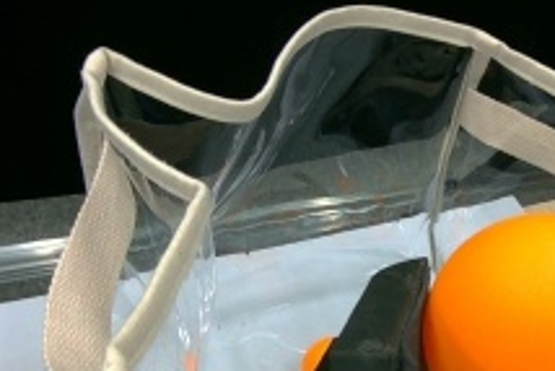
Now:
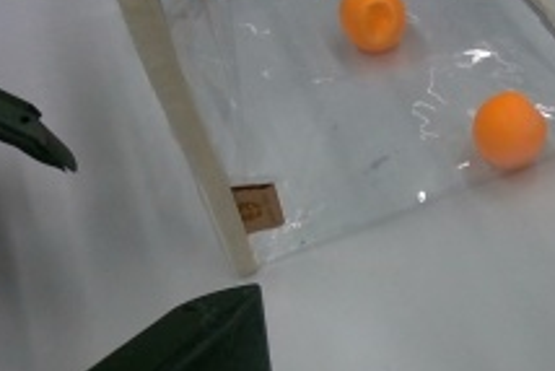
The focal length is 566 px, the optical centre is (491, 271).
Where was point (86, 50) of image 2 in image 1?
out of view
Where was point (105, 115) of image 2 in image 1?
out of view
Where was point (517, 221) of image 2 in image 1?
out of view
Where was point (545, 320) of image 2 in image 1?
out of view
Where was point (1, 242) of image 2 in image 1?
out of view
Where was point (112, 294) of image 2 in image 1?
out of view
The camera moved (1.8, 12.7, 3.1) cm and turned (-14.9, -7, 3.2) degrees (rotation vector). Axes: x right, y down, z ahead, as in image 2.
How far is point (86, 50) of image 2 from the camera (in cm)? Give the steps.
Same point in image 1: out of view, so can't triangulate
Depth: about 34.0 cm
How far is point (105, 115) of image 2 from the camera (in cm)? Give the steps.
Same point in image 1: out of view, so can't triangulate
Depth: about 31.9 cm
